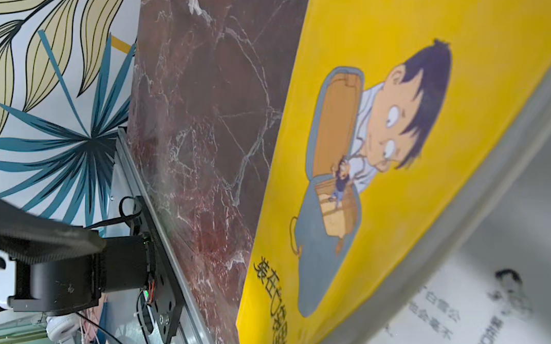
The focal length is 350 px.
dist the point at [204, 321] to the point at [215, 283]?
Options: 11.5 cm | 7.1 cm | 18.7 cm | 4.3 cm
4.3 cm
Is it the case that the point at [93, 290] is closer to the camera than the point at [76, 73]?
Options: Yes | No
Yes
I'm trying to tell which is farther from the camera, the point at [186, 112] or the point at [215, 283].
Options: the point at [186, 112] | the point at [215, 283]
the point at [186, 112]
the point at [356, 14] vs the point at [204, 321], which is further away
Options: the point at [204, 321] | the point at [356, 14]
the point at [204, 321]
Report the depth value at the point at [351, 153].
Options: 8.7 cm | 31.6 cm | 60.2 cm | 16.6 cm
16.6 cm
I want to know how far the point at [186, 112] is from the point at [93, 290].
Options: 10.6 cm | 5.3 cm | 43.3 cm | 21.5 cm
21.5 cm
